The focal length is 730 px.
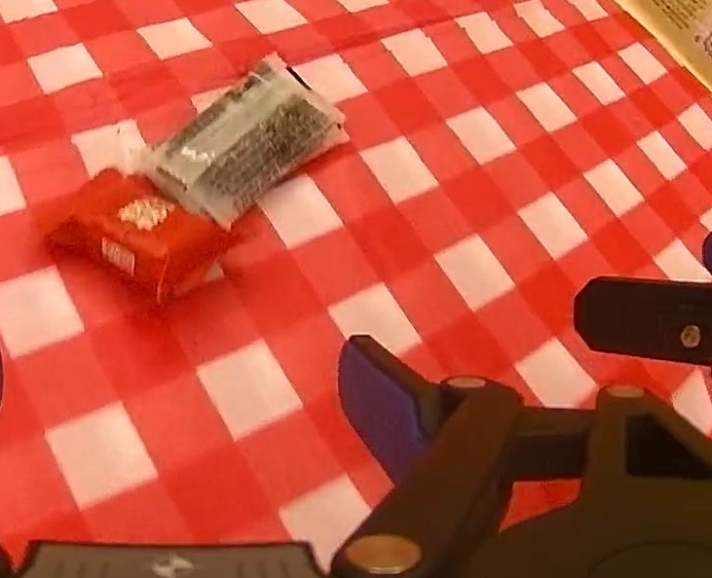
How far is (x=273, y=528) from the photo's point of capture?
0.223 m

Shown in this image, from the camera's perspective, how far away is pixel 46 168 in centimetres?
25.6

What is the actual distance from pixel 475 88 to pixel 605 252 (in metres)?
0.106

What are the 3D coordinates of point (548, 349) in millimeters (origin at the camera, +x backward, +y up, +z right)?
(-291, -26, 80)

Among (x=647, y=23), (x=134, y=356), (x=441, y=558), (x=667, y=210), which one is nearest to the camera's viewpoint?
(x=441, y=558)

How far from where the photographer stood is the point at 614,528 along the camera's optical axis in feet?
0.231

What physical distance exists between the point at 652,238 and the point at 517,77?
11.2cm

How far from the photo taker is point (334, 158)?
305 millimetres

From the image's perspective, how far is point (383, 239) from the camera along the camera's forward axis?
0.293m

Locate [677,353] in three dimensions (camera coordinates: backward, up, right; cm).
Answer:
(-16.0, -1.8, 7.7)

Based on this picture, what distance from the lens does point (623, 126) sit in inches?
15.19

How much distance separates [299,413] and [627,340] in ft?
0.381

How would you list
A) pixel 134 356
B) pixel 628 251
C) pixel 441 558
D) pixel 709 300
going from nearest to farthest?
pixel 441 558, pixel 709 300, pixel 134 356, pixel 628 251

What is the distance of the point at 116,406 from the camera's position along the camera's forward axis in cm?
22.5

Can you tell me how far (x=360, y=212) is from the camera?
29.5cm

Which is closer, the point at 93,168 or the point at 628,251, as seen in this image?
the point at 93,168

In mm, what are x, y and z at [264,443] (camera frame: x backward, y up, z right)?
(-236, -51, -28)

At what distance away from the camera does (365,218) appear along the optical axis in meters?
0.295

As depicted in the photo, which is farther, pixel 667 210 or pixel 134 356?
pixel 667 210

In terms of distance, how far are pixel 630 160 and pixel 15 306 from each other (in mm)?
312

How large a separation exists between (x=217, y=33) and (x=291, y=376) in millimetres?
171

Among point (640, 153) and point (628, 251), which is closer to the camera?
point (628, 251)

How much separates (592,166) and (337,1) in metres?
0.159
